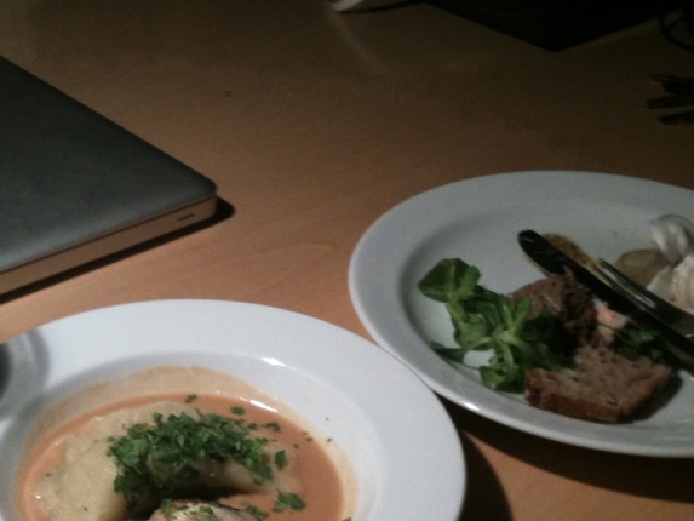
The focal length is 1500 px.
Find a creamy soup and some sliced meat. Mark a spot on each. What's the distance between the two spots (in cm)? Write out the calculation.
Creamy soup: at (273, 504), depth ≈ 63.0 cm
Sliced meat: at (597, 384), depth ≈ 70.1 cm
Gap across the image ≈ 15.8 cm
Depth gap = 70.1 - 63.0 = 7.1 cm
Distance = √(gap across the image² + depth gap²) = √(15.8² + 7.1²) = 17.3 cm
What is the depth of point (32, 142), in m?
0.854
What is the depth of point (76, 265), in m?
0.793
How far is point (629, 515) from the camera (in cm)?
67.3
